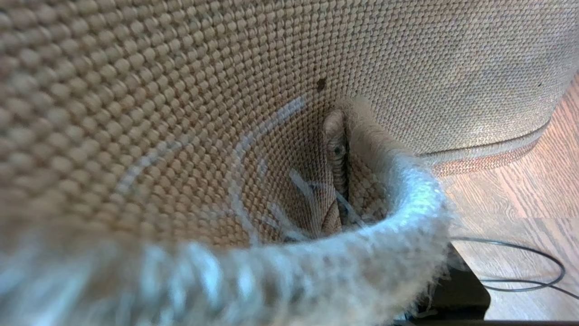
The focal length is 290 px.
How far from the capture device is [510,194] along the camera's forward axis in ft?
1.623

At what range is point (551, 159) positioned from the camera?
0.401 m

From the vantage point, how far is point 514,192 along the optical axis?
48.7 centimetres

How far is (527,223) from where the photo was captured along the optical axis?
0.532 meters

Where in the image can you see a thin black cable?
(524, 280)

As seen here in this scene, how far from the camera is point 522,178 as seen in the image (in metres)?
0.454
